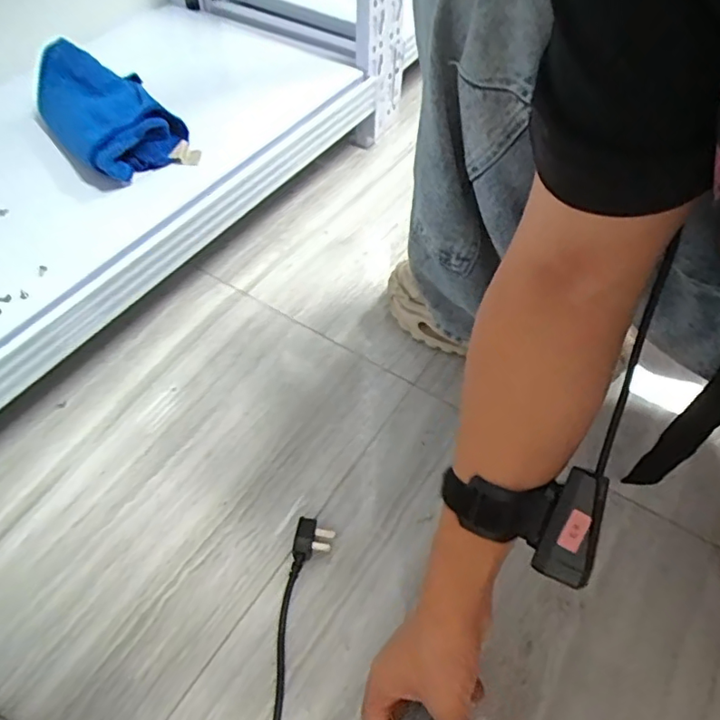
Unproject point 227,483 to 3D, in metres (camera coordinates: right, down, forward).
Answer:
(-0.136, 0.126, 0.569)

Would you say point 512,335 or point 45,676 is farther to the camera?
point 45,676

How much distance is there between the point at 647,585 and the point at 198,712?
407mm

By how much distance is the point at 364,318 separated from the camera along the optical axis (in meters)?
0.703

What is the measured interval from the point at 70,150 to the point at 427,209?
49.5cm

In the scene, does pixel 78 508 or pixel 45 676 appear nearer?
pixel 45 676

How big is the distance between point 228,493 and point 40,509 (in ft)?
0.608

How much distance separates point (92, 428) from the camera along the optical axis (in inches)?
23.96

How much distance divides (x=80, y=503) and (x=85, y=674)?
6.14 inches

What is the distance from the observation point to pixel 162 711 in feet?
1.489

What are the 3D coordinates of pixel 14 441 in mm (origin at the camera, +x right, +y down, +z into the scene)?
(-370, 87, 596)

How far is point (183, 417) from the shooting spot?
616mm

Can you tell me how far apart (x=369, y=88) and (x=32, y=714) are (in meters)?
0.824

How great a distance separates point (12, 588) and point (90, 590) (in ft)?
0.238

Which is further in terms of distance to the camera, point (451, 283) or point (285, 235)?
point (285, 235)

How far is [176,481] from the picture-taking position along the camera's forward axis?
1.870ft

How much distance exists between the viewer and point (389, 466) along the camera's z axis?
584 millimetres

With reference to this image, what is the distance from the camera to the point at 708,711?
1.486 feet

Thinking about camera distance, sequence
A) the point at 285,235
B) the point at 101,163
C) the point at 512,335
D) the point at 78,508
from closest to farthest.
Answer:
1. the point at 512,335
2. the point at 78,508
3. the point at 101,163
4. the point at 285,235

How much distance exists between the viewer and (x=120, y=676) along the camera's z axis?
0.469 m

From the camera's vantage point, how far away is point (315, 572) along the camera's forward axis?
0.517 meters

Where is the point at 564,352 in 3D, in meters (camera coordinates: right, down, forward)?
(0.116, -0.004, 0.317)

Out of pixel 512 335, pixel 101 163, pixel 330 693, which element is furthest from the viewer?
pixel 101 163
